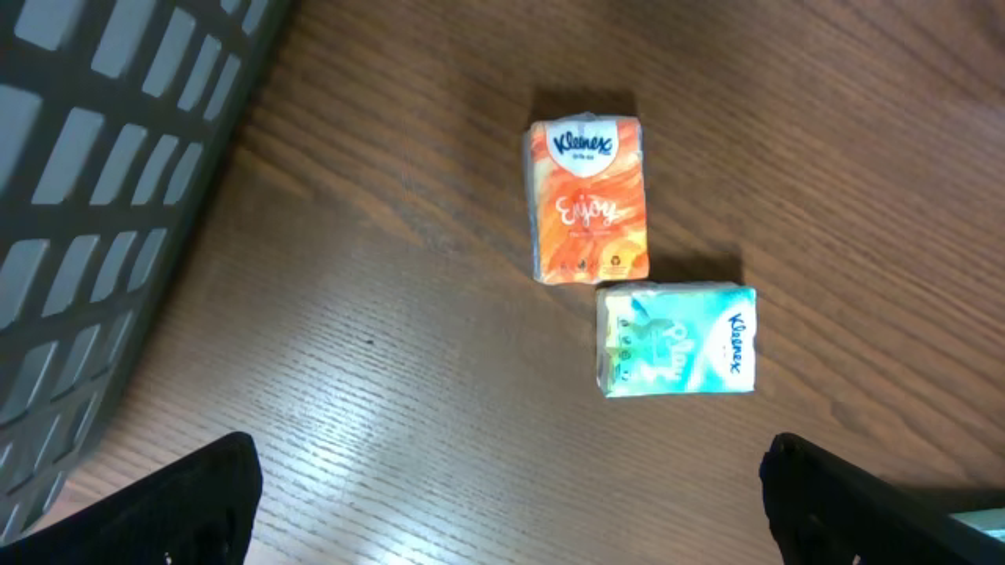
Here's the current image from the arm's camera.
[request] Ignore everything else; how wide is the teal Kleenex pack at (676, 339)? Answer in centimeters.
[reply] 5.2 cm.
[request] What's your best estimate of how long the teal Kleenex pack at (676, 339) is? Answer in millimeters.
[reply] 75 mm.
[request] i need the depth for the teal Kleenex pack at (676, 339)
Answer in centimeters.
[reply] 23.7 cm.
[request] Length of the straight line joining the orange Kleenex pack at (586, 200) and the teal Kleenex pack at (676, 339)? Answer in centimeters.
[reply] 7.7 cm.
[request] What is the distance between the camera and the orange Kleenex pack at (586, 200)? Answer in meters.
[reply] 0.231 m.
